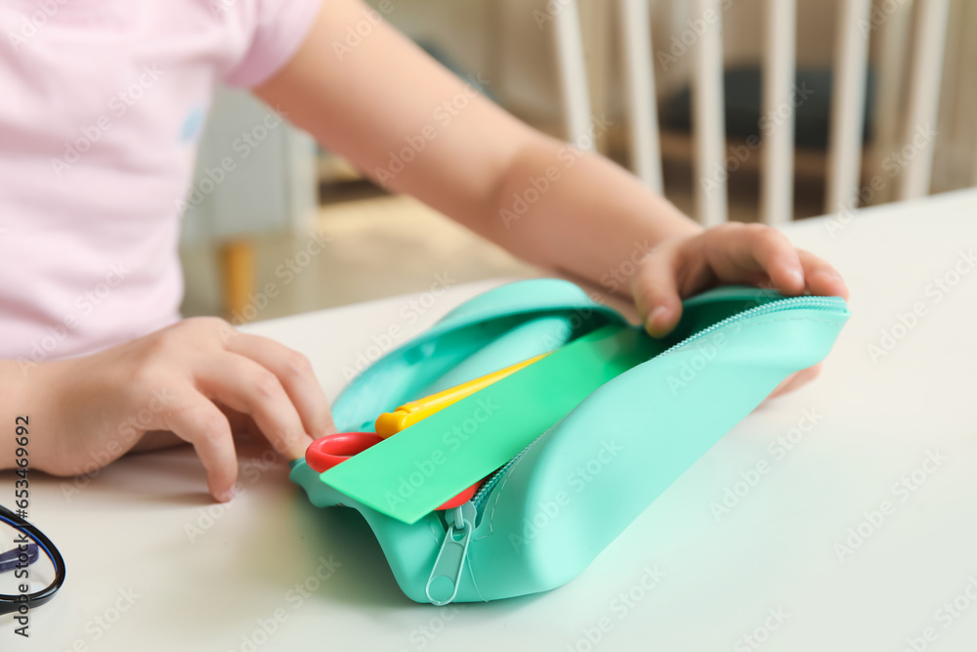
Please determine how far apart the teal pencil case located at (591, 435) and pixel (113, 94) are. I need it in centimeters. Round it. About 31 centimeters.
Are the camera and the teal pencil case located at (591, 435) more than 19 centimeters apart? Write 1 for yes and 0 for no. 1
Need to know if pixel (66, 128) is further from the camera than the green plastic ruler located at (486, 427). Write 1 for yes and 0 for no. 1
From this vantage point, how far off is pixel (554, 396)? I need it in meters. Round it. About 0.46 meters.
